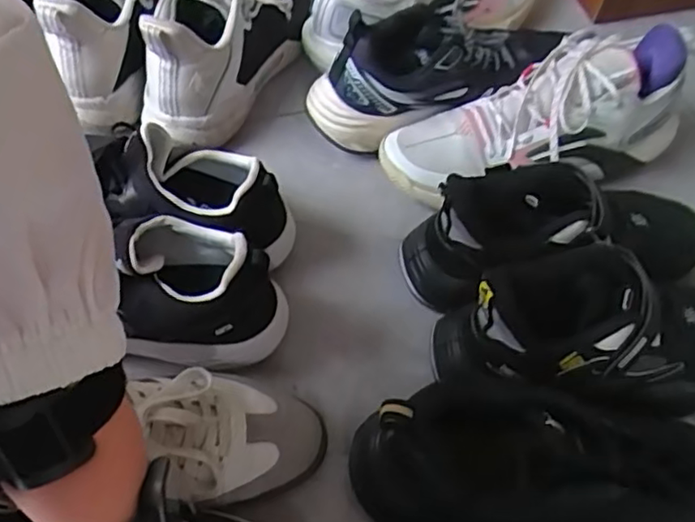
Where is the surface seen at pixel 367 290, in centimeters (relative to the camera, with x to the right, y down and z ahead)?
(1.8, 2.7, 57.4)

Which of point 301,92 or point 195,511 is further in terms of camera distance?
point 301,92

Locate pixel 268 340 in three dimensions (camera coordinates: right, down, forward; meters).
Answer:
(-0.065, 0.065, 0.518)

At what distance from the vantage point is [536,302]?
0.47 m

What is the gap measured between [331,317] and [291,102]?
0.866ft

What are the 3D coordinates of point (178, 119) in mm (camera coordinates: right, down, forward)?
(-161, -134, 610)

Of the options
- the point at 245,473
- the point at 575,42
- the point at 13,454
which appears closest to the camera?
the point at 13,454

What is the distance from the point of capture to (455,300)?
21.44 inches

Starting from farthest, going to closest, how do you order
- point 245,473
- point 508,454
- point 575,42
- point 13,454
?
point 575,42
point 245,473
point 508,454
point 13,454

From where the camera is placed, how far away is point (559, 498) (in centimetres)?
38.7

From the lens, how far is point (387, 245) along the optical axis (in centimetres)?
58.9

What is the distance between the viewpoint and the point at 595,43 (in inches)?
23.17

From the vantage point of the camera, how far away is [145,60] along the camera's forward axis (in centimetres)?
60.8

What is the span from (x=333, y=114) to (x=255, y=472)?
1.141ft

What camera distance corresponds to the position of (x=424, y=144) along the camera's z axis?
607mm

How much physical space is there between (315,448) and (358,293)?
158 millimetres

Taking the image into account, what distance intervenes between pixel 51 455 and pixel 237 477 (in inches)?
8.34

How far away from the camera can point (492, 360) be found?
0.48 metres

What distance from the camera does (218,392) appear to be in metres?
0.46

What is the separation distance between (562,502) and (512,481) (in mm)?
33

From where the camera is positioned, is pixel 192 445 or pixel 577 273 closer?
pixel 192 445

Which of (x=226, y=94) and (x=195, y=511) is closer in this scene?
(x=195, y=511)

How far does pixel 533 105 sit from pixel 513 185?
11.0 cm
